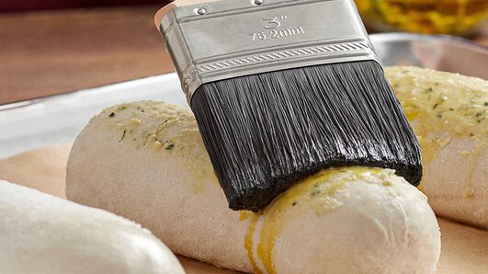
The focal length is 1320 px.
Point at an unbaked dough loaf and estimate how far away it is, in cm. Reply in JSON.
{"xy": [481, 150], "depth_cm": 56.1}
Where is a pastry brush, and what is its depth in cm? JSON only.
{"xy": [266, 37], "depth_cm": 51.9}
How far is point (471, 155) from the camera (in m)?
0.563
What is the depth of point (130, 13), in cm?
84.2
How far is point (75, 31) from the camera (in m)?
0.801
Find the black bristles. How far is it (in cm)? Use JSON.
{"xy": [302, 127], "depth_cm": 49.8}
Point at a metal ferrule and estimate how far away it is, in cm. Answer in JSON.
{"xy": [265, 35], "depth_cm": 52.0}
